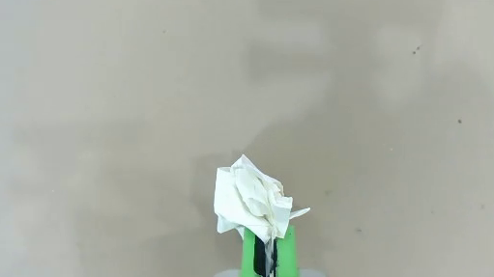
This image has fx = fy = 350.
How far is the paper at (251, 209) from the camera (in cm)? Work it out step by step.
Real span ≈ 3.6 cm
Edge pixels: (216, 177), (282, 237)
Span in pixels = √((282 − 216)² + (237 − 177)²) = 89 px
Depth = focal length × real span / span in pixels = 350 × 3.6 / 89 = 14.2 cm
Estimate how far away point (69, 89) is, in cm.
16.6
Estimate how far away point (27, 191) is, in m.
0.190
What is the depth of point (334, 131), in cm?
15.2
